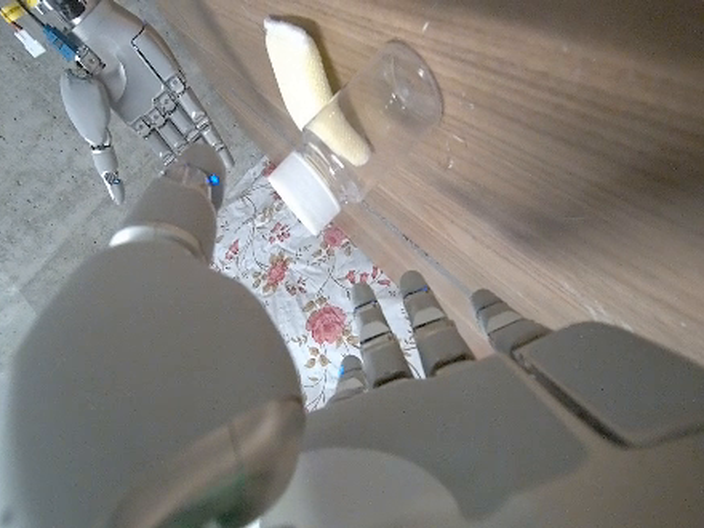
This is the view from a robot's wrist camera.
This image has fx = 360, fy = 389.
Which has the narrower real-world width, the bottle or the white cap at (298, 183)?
The white cap
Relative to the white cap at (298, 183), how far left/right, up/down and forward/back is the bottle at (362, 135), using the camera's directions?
3.0 centimetres to the right, 1.9 centimetres up, 0.5 centimetres back
